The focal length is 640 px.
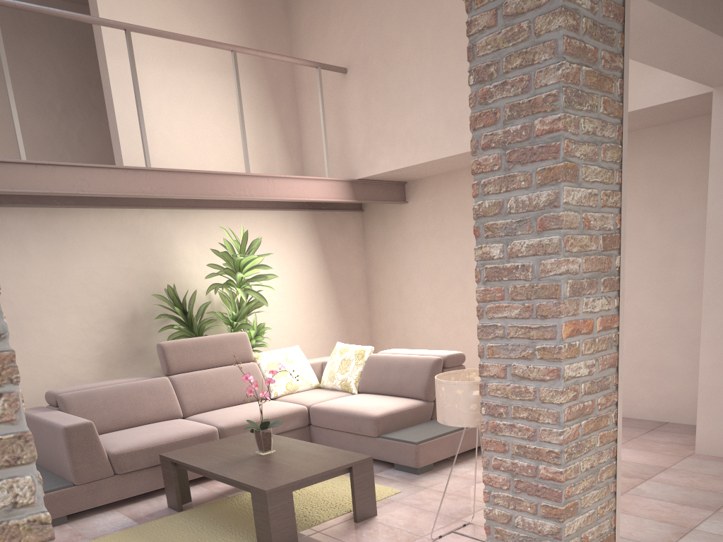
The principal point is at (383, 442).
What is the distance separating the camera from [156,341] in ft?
19.0

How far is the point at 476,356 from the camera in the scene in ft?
21.2

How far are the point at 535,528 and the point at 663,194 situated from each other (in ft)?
11.4

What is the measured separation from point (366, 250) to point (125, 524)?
4579 millimetres

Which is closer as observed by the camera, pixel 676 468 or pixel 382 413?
pixel 676 468

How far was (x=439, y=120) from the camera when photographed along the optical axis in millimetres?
5320

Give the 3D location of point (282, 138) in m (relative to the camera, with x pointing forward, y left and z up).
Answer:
(6.50, 1.02, 3.08)

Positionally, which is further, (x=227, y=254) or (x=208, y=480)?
(x=227, y=254)

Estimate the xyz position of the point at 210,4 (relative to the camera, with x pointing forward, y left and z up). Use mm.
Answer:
(5811, 1566, 3973)

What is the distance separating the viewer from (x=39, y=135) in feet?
21.4

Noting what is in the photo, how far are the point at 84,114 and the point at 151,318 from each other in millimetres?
2813

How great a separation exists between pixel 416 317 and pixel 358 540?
4.11 m

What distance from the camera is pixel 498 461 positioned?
267 cm

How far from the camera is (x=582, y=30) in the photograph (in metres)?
2.16

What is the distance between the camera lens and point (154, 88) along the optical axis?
18.3ft

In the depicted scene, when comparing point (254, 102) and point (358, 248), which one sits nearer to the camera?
point (254, 102)

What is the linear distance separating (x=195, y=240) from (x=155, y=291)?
629mm

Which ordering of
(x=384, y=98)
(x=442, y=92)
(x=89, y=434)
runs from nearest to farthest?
1. (x=89, y=434)
2. (x=442, y=92)
3. (x=384, y=98)

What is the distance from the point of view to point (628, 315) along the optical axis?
5.22m

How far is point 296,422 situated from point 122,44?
11.6ft

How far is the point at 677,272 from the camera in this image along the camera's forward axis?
192 inches

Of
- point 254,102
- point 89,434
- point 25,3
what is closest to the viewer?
point 89,434

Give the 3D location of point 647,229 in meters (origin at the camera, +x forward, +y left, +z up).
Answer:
(4.96, -2.05, 1.65)
